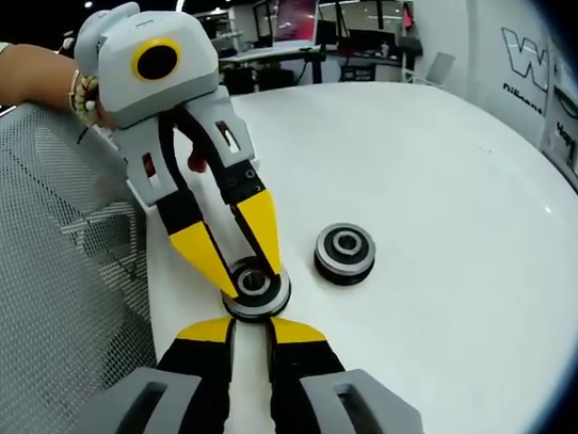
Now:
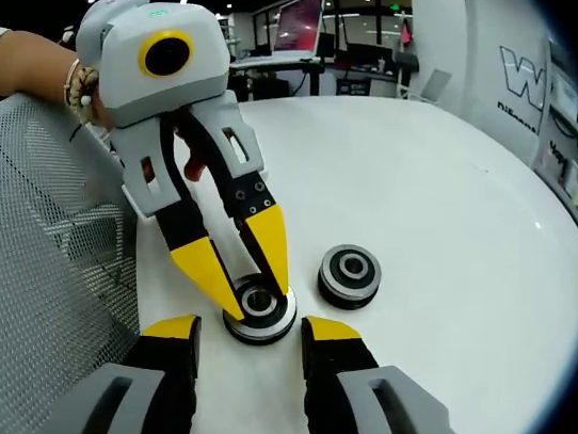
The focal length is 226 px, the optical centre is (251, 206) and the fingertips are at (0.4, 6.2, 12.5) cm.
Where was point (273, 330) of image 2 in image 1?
[267, 308]
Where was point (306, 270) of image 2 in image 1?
[303, 248]
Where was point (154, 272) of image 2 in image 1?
[160, 258]
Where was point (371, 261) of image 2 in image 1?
[365, 238]
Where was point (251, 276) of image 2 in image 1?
[248, 259]
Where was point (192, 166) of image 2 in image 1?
[195, 159]
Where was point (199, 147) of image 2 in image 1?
[199, 141]
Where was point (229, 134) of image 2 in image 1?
[223, 127]
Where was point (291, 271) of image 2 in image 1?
[285, 251]
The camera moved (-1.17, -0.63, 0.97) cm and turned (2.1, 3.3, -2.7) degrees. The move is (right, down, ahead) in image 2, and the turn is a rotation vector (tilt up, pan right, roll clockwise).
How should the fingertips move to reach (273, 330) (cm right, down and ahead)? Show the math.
In image 1: (267, 308)
Lens distortion: noticeable, but triangulation still works here
Without the rotation = (267, 308) rotated by (-2.1, -3.3, 2.7) degrees = (249, 318)
Shift in x = 249 - 273 = -24 px
Pixels from centre = 249 - 251 = -2 px
Depth = (focal length * move right - pixels from centre * move ahead) / shift = (226 * (-1.17) - (-2) * 0.97) / (-24) = (-264.42 - (-1.94)) / (-24) = -262.48 / (-24) = 10.9 cm
Right of the camera ~ 1.2 cm
Down from the camera ~ 6.7 cm
From the fingertips = (right, down, depth) - fingertips = (1.2, 6.7, 10.9) - (0.4, 6.2, 12.5) = (0.8, 0.5, -1.6) cm
Between the fingers? yes
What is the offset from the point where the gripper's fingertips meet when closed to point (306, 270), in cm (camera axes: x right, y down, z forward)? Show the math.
In image 1: (303, 248)
Lens distortion: too large to triangulate
Depth ~ 15.4 cm
Right of the camera ~ 4.0 cm
Down from the camera ~ 4.5 cm
From the fingertips = (right, down, depth) - fingertips = (4.0, 4.5, 15.4) - (0.4, 6.2, 12.5) = (3.6, -1.7, 2.9) cm
Between the fingers? no
